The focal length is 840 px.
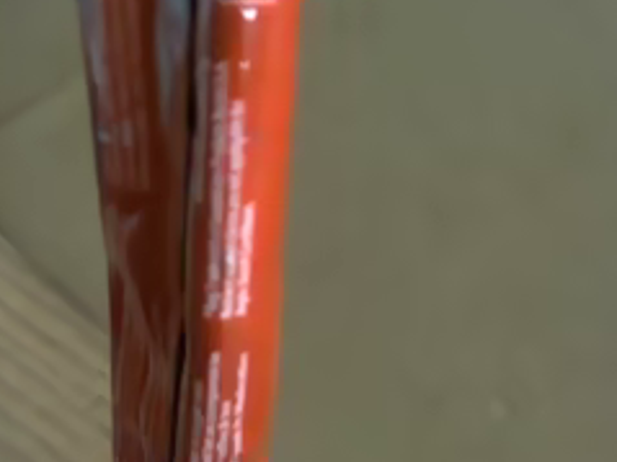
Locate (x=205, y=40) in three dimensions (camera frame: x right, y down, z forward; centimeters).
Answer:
(-1.0, -1.8, 7.9)

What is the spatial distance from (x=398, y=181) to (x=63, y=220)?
0.114 m

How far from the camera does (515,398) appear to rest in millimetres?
319

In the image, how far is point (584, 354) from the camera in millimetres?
298

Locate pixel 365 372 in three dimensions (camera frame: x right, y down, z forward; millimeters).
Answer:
(20, 53, 320)

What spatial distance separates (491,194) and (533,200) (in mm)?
12

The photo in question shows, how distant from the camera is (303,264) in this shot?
11.25 inches

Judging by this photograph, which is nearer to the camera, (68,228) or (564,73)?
(564,73)

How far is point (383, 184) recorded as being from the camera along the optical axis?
0.848 ft

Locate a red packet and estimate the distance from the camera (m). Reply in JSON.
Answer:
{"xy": [200, 91], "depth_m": 0.080}

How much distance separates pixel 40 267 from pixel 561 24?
19.0 cm

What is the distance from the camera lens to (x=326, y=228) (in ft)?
0.897

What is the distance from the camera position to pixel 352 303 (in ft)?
0.970

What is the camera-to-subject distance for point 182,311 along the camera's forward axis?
8.5 centimetres

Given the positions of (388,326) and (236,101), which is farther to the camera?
(388,326)

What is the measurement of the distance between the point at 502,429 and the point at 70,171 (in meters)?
0.190

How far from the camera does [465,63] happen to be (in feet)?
0.748
